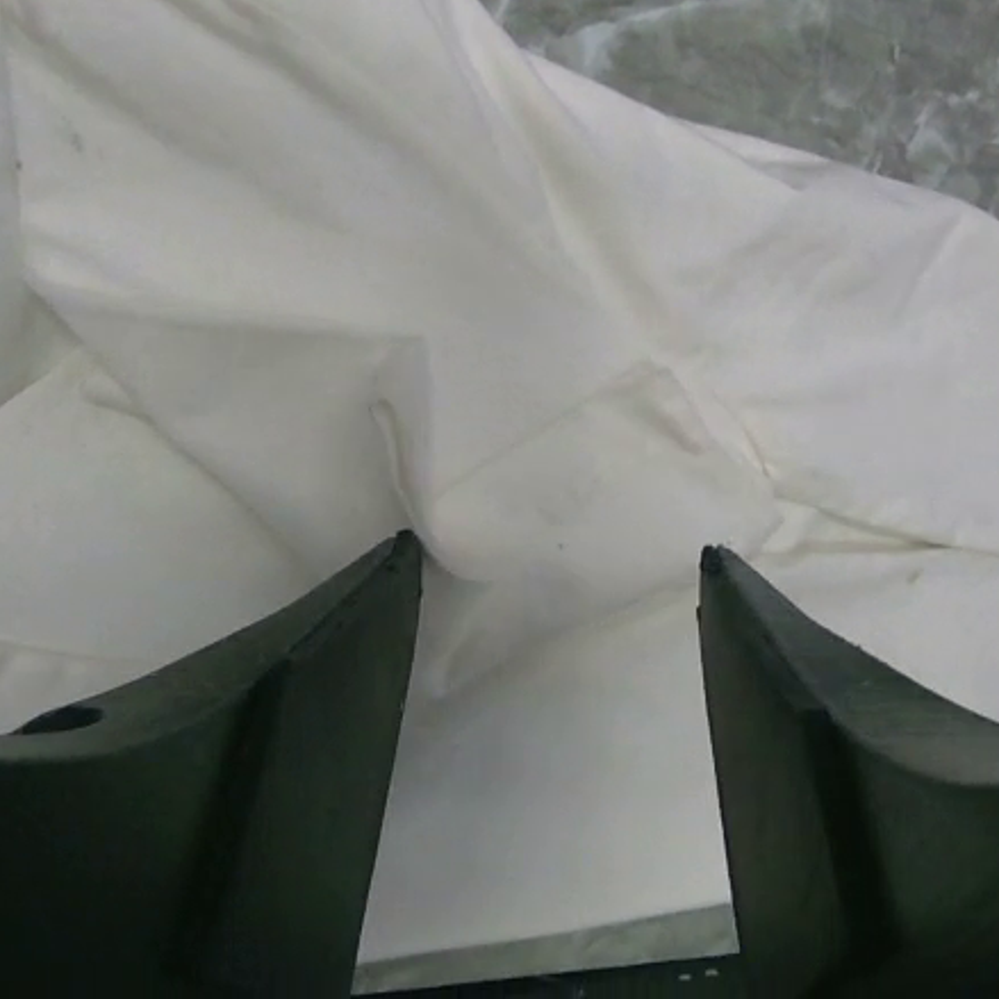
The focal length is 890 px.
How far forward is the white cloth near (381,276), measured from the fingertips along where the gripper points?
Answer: 8.6 cm
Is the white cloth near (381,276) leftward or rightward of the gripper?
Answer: left
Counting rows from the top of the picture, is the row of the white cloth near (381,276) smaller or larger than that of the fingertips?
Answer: smaller
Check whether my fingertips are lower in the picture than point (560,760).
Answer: no
